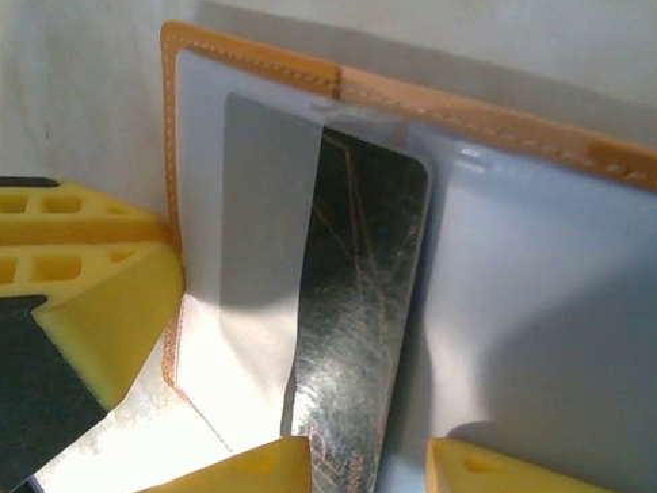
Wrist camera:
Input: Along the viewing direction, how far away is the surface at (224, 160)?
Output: approx. 12.0 cm
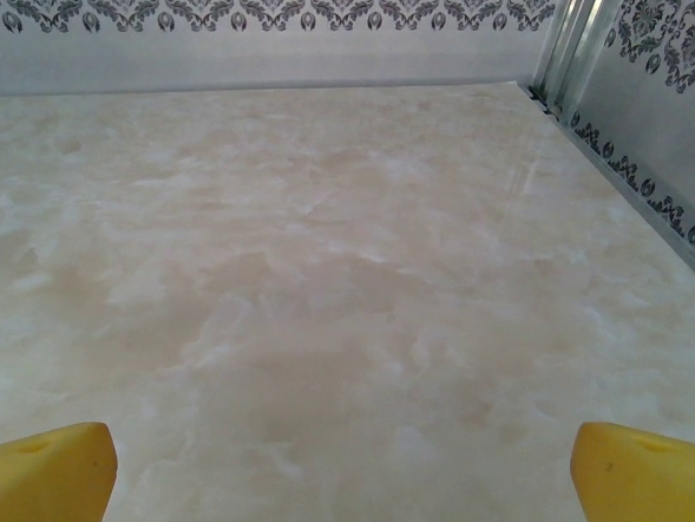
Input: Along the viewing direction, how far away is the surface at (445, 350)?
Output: approx. 21.5 cm
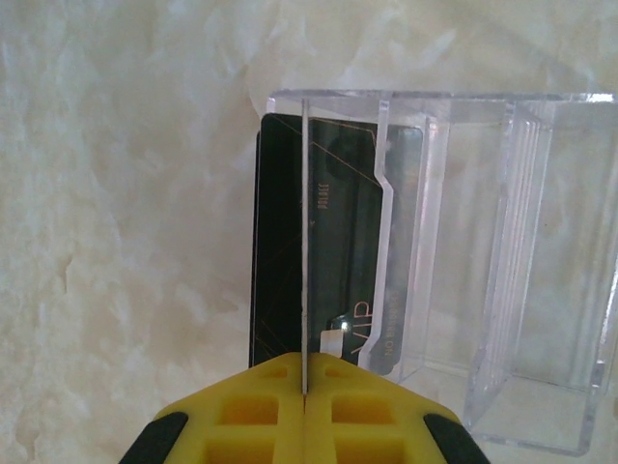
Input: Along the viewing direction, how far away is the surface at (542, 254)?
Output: approx. 14.7 cm
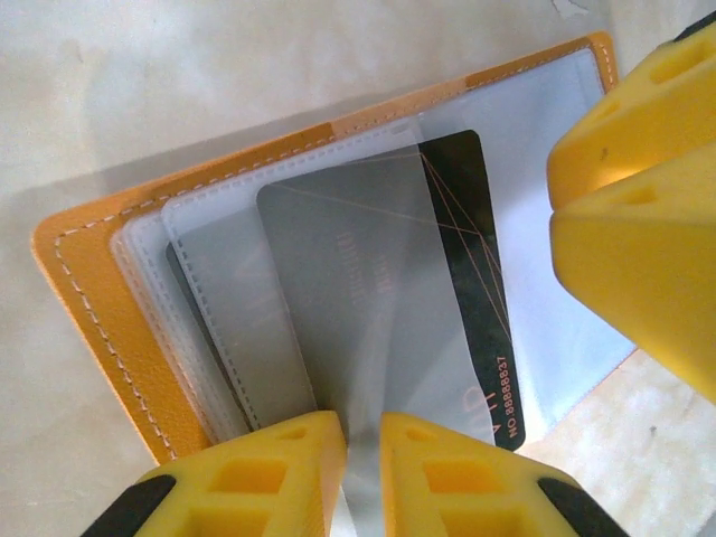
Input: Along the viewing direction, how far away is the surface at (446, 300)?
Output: approx. 10.3 cm
